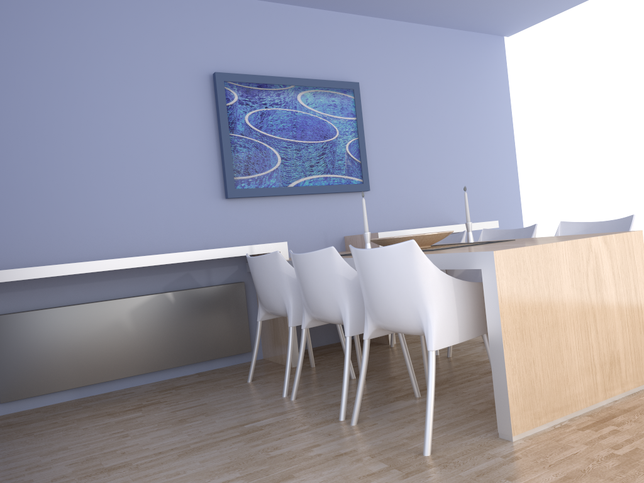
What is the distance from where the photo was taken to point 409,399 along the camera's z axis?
2744 mm

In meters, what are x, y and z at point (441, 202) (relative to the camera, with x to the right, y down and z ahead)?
(1.09, -0.35, 5.11)

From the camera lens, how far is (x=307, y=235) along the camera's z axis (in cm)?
437

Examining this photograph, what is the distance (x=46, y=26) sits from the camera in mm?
3484

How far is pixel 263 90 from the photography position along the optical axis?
4.16 metres

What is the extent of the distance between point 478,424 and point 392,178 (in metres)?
2.83

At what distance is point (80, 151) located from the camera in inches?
140

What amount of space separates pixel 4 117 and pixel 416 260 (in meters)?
2.69

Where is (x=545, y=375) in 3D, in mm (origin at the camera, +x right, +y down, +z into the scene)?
(881, 527, 2198)

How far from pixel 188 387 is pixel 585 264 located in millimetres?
2373

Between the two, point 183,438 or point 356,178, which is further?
point 356,178

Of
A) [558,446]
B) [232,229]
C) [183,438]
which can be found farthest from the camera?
[232,229]

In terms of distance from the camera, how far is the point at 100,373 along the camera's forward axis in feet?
11.4

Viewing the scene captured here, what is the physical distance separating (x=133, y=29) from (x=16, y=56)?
0.75 meters

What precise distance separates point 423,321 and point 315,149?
8.16 feet

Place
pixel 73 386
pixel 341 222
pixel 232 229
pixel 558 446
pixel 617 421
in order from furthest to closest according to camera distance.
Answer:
pixel 341 222 → pixel 232 229 → pixel 73 386 → pixel 617 421 → pixel 558 446

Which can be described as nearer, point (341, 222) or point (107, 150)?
point (107, 150)

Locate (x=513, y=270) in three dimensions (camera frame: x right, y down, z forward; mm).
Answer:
(733, 110, 2135)

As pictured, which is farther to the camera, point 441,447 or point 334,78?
point 334,78

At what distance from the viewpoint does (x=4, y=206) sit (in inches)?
131

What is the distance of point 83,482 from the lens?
213 cm

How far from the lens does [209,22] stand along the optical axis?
4.04 meters

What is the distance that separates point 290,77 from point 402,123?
3.72 ft
